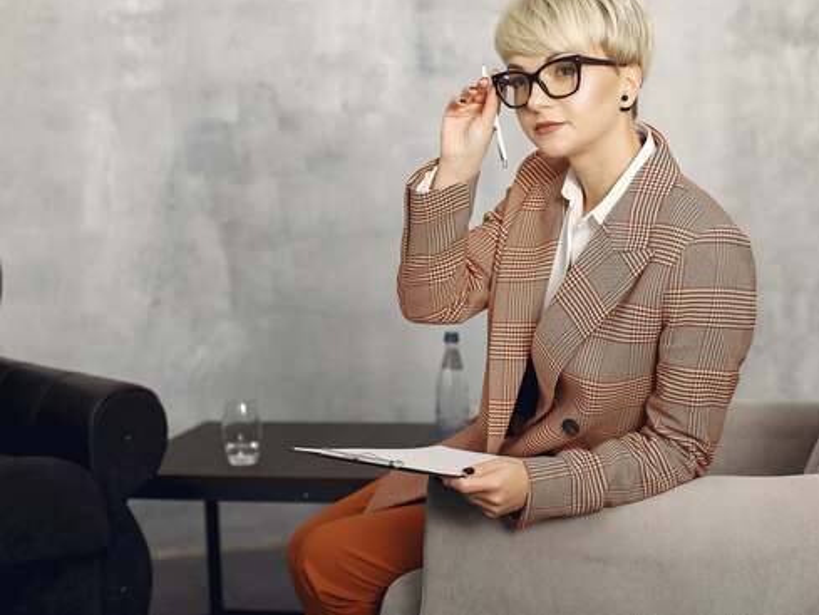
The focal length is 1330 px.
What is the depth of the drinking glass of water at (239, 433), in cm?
265.4
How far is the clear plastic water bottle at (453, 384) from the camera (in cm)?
282.8
